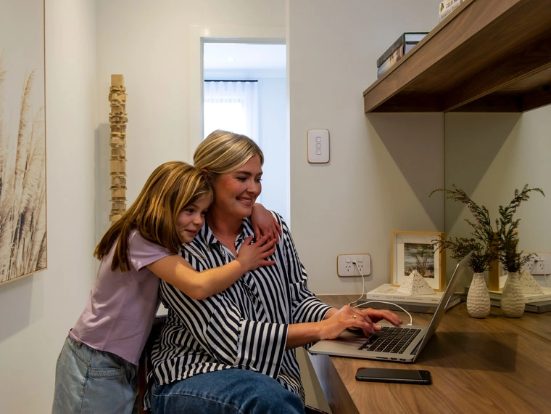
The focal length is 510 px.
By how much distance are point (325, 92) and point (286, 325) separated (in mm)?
1135

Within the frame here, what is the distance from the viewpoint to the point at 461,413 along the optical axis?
0.90m

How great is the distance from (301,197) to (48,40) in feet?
4.20

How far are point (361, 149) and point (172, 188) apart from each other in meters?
1.00

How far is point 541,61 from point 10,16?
5.48 ft

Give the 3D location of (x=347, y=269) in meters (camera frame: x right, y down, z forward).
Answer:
(0.30, 0.26, 2.11)

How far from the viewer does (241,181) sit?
4.75 ft

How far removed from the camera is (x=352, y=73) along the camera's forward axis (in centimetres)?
212

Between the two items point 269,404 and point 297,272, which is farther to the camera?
point 297,272

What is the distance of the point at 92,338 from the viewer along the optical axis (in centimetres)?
142

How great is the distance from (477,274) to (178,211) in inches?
38.4

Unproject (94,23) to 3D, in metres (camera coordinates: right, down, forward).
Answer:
(-1.00, -1.01, 2.83)

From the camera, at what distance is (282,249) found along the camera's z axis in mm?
1560

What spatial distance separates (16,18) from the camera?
5.85ft

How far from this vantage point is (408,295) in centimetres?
185

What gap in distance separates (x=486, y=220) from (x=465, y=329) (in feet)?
1.32

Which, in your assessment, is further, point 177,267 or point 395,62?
point 395,62

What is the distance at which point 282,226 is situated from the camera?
1.59 metres

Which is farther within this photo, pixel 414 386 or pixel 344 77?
pixel 344 77

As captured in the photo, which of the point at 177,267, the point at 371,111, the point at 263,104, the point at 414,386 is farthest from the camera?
the point at 263,104

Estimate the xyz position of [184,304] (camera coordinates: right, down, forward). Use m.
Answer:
(-0.23, 0.25, 1.30)

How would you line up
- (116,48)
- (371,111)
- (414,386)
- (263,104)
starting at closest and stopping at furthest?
1. (414,386)
2. (371,111)
3. (116,48)
4. (263,104)

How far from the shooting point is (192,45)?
2920 mm
